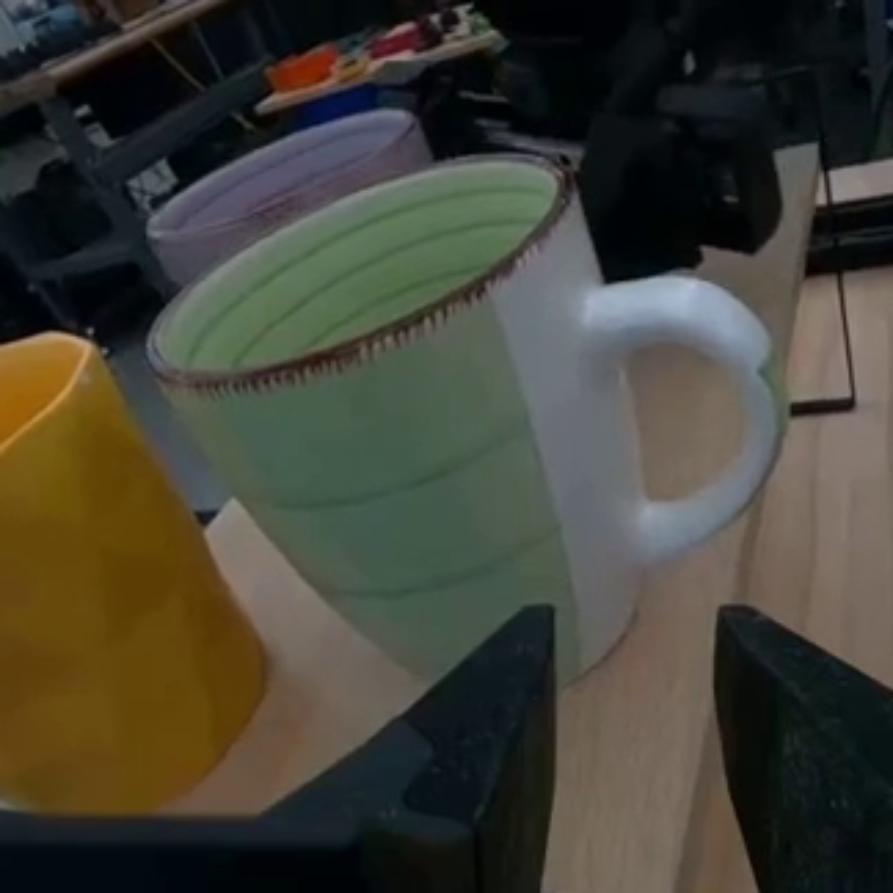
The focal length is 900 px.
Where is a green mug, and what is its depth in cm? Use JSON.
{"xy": [412, 409], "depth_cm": 14.6}
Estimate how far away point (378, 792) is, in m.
0.063
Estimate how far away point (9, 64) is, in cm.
342.8
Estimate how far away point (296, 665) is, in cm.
23.7
